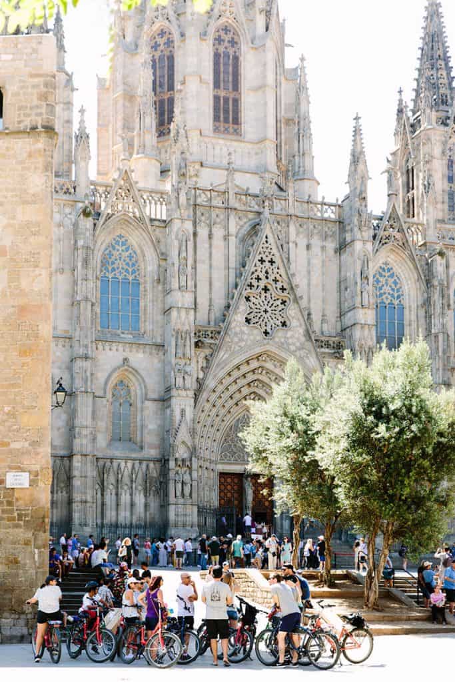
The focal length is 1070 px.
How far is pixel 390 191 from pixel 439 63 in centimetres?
882

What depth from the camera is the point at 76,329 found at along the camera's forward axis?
130ft

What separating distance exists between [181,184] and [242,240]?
150 inches

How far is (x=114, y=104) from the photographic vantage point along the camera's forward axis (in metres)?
49.7

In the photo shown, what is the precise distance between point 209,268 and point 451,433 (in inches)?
747

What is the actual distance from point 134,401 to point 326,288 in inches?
383

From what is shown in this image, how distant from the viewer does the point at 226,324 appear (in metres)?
41.7

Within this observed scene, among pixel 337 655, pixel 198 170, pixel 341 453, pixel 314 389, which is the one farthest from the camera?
pixel 198 170

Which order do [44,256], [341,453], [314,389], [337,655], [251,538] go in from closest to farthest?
[337,655] → [44,256] → [341,453] → [314,389] → [251,538]

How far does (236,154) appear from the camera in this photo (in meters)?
48.3

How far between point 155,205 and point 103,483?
11.4 metres

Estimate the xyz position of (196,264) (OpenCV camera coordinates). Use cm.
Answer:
(-125, -303, 4256)

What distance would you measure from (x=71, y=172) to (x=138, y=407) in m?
10.1

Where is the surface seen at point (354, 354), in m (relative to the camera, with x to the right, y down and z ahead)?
(5.08, 0.55, 42.75)

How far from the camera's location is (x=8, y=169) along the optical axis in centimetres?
2161

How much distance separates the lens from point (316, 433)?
2931cm

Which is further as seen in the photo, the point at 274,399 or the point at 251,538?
the point at 251,538

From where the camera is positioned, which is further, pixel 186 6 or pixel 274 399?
pixel 186 6

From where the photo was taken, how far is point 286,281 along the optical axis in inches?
1699

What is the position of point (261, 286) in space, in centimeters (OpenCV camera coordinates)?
(136, -218, 4288)

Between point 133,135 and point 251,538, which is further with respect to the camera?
point 133,135

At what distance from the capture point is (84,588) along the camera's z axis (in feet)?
83.3

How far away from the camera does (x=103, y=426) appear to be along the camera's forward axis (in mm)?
39875
